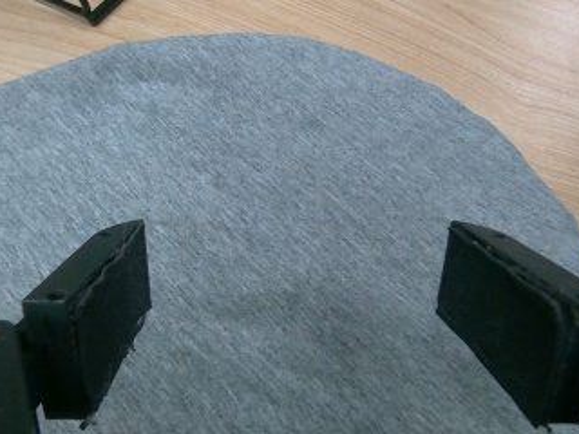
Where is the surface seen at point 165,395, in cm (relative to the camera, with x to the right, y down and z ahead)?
(-3.5, 5.1, 11.0)

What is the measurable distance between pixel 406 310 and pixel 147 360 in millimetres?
82

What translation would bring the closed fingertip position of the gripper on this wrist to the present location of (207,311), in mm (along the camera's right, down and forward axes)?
(-26, 23, 9)

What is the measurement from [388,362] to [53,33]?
19.2cm

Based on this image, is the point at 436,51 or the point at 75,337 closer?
the point at 75,337

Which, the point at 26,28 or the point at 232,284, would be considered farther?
the point at 26,28

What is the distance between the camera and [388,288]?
0.436 feet

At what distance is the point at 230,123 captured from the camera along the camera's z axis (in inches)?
6.05

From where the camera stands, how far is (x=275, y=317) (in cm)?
12.4

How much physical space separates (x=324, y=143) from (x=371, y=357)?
8.0cm

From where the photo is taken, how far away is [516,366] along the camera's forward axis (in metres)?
0.07

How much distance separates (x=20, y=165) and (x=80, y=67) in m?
0.05

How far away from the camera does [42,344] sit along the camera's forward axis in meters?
0.06

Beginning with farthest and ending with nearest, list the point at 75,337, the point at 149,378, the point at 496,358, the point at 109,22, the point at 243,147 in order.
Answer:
the point at 109,22
the point at 243,147
the point at 149,378
the point at 496,358
the point at 75,337

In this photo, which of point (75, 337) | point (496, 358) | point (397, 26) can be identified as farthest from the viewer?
point (397, 26)

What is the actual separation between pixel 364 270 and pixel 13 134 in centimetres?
13.7

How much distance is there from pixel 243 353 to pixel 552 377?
77mm

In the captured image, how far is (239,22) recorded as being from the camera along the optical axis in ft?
0.61

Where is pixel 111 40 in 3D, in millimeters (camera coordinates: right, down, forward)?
(-80, -79, 170)

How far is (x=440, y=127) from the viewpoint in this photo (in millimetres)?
165

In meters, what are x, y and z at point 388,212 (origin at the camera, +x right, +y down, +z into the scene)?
(0.035, -0.002, 0.145)

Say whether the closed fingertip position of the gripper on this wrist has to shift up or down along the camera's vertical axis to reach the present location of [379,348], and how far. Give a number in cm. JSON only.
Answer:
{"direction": "down", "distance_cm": 3.4}

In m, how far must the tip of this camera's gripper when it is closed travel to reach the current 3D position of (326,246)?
0.03

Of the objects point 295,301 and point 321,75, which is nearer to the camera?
point 295,301

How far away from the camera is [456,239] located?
91 millimetres

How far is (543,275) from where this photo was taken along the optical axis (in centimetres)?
7.2

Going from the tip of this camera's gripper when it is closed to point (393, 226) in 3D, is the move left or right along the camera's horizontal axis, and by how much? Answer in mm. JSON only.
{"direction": "right", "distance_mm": 37}
